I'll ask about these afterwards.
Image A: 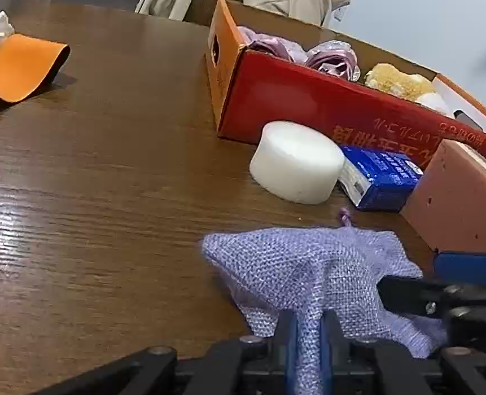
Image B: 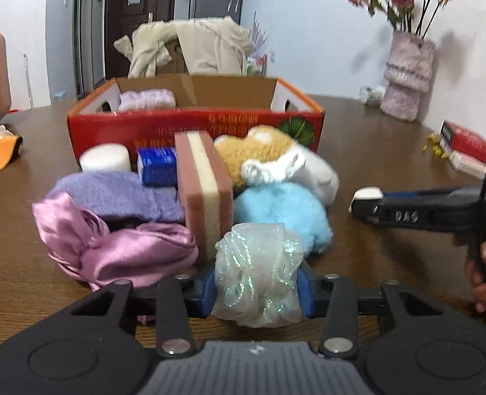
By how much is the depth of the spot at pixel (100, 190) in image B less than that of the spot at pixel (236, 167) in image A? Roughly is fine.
6 centimetres

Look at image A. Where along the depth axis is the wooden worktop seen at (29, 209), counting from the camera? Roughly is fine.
19 centimetres

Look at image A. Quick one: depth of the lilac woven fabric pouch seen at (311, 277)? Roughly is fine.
15 centimetres

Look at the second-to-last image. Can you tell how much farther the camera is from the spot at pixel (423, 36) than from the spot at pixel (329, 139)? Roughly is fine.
93 centimetres

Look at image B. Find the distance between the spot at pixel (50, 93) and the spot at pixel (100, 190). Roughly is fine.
279 centimetres

